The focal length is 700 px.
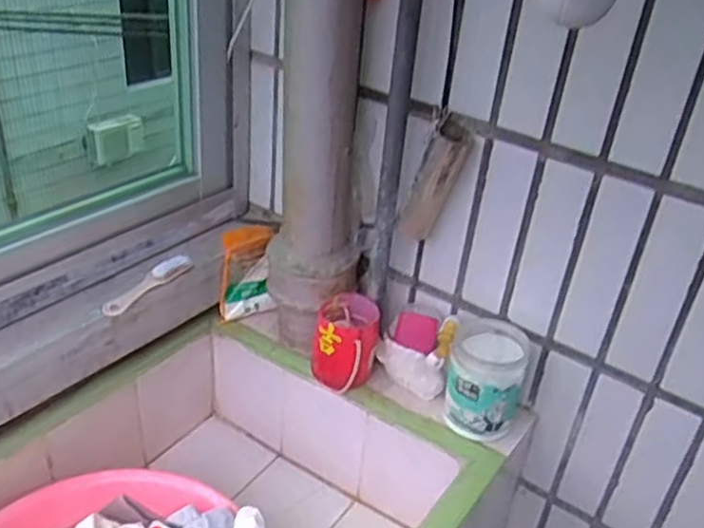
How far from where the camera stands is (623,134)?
2.799 feet

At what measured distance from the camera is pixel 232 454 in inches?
48.57

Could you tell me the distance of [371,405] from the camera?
1.055 meters

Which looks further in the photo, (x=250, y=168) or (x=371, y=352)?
(x=250, y=168)

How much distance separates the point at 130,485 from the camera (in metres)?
0.948

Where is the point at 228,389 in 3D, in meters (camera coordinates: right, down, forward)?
(-0.217, 0.222, 1.230)

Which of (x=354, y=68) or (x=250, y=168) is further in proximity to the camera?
(x=250, y=168)

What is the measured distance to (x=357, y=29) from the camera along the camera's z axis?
3.080 ft

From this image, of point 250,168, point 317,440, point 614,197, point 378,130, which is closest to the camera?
point 614,197

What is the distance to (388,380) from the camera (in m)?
1.071

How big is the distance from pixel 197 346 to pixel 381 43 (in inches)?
22.71

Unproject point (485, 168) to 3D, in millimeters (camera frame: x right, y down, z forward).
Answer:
(182, -130, 959)

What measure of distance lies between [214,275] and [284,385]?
0.693 ft

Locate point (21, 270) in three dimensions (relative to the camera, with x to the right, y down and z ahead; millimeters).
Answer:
(-436, 8, 927)

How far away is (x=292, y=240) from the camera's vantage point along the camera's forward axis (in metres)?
1.048

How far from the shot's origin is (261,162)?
123.3 centimetres

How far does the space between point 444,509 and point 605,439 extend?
0.909 ft

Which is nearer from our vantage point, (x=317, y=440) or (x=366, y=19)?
(x=366, y=19)

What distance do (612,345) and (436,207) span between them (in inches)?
12.20

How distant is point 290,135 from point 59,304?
1.306 ft

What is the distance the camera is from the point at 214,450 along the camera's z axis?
1.238m

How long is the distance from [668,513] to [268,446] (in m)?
0.642

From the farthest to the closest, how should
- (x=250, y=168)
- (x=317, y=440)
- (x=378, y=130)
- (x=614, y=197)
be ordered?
(x=250, y=168)
(x=317, y=440)
(x=378, y=130)
(x=614, y=197)
